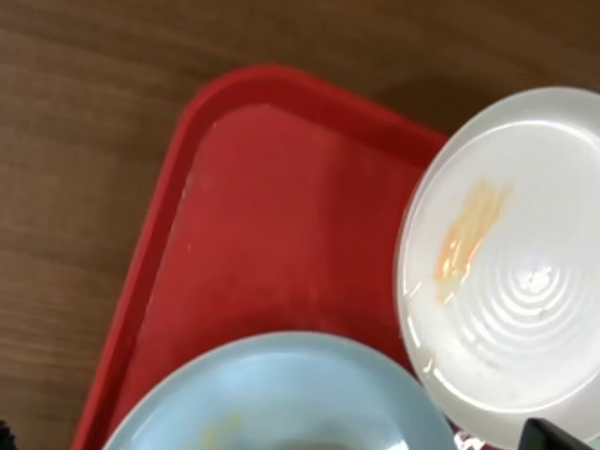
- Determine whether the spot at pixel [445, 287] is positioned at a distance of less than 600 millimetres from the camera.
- Yes.
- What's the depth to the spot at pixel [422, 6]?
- Approx. 328 millimetres.
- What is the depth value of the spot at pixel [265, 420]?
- Approx. 267 millimetres.
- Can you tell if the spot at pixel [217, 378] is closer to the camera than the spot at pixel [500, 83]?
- Yes.
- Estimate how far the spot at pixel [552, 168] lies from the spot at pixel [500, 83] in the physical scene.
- Approx. 59 millimetres.
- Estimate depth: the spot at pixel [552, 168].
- Approx. 318 millimetres.
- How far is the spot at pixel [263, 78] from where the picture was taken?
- Approx. 279 millimetres.
